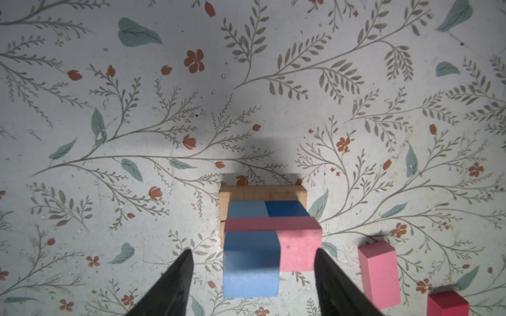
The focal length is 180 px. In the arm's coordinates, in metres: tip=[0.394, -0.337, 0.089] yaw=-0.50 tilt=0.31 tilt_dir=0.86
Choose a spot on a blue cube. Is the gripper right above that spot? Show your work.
Blue cube: at (252, 249)
Where the gripper would land: (251, 260)
Gap right in the picture ≈ 0.000 m
Gap up in the picture ≈ 0.008 m
Picture right, in the arm's axes = (cos(yaw), sin(yaw)) = (cos(-0.50), sin(-0.50)) = (0.878, -0.479)
Picture up, in the arm's axes = (-sin(yaw), cos(yaw)) = (0.479, 0.878)
Move = gap right × picture right + gap up × picture up = 0.000 × (0.878, -0.479) + 0.008 × (0.479, 0.878) = (0.004, 0.007) m
Target = tip + move = (0.394, -0.337) + (0.004, 0.007) = (0.398, -0.330) m
Distance to move = √(0.004² + 0.007²) = 0.008 m
Lined up (within 0.02 m)? 0.008 < 0.02, so yes
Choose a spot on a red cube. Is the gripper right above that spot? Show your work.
Red cube: at (445, 304)
Where the gripper would land: (251, 260)
Gap right in the picture ≈ 0.212 m
Gap up in the picture ≈ -0.108 m
Picture right, in the arm's axes = (cos(yaw), sin(yaw)) = (cos(-0.50), sin(-0.50)) = (0.878, -0.479)
Picture up, in the arm's axes = (-sin(yaw), cos(yaw)) = (0.479, 0.878)
Move = gap right × picture right + gap up × picture up = 0.212 × (0.878, -0.479) + (-0.108) × (0.479, 0.878) = (0.134, -0.196) m
Target = tip + move = (0.394, -0.337) + (0.134, -0.196) = (0.528, -0.533) m
Distance to move = √(0.134² + (-0.196)²) = 0.237 m
Lined up (within 0.02 m)? 0.237 ≥ 0.02, so no
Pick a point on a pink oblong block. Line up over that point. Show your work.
Pink oblong block: at (299, 231)
Where the gripper would land: (251, 260)
Gap right in the picture ≈ 0.030 m
Gap up in the picture ≈ 0.008 m
Picture right, in the arm's axes = (cos(yaw), sin(yaw)) = (cos(-0.50), sin(-0.50)) = (0.878, -0.479)
Picture up, in the arm's axes = (-sin(yaw), cos(yaw)) = (0.479, 0.878)
Move = gap right × picture right + gap up × picture up = 0.030 × (0.878, -0.479) + 0.008 × (0.479, 0.878) = (0.030, -0.007) m
Target = tip + move = (0.394, -0.337) + (0.030, -0.007) = (0.424, -0.344) m
Distance to move = √(0.030² + (-0.007)²) = 0.031 m
Already lined up (within 0.02 m)? 0.031 ≥ 0.02, so no
